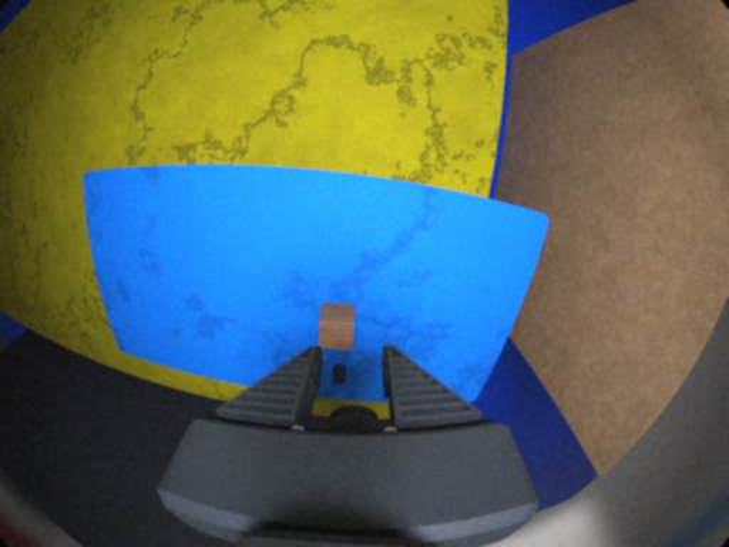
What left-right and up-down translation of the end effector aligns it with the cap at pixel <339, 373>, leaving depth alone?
1.1 in left, then 6.7 in down
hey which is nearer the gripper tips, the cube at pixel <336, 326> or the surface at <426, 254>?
The cube at pixel <336, 326>
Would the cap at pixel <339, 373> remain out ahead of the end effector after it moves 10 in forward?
No
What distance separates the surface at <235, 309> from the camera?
13.9 in
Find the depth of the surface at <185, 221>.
11.9 in
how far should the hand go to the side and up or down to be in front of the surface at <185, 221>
8.7 in left, then 1.9 in up
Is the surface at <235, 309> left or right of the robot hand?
Left
